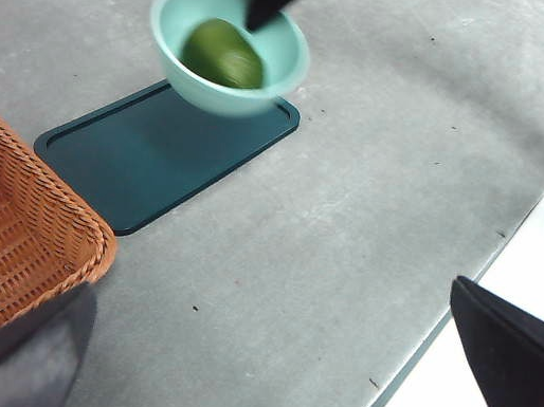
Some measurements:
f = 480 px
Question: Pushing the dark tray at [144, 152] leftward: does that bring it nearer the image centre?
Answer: no

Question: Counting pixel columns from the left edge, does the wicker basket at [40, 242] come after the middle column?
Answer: no

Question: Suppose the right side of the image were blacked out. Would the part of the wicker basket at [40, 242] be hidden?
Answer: no

